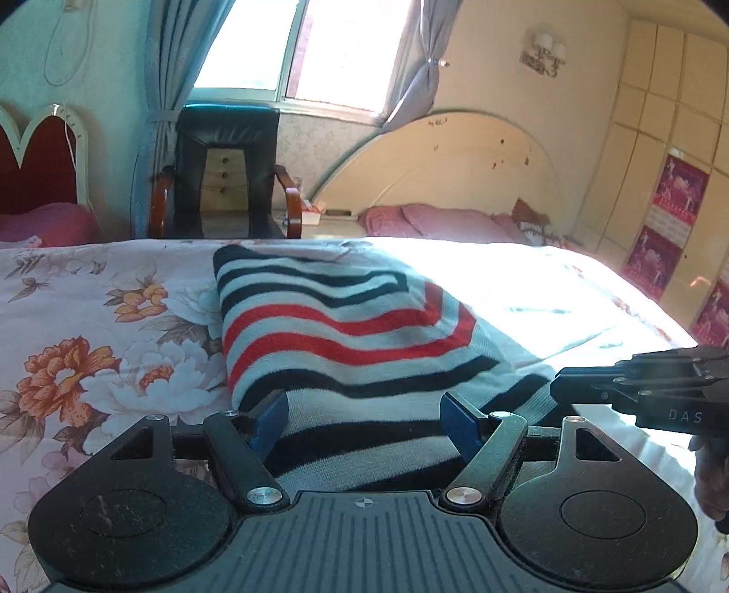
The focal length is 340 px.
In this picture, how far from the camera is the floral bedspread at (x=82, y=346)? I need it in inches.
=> 8.3
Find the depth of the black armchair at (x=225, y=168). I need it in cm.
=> 124.6
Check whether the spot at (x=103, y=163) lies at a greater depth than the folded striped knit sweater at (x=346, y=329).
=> Yes
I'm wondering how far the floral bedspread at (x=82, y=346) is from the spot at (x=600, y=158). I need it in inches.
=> 126.7
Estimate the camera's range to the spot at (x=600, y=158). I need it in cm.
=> 212.7
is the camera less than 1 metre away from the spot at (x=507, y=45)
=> No
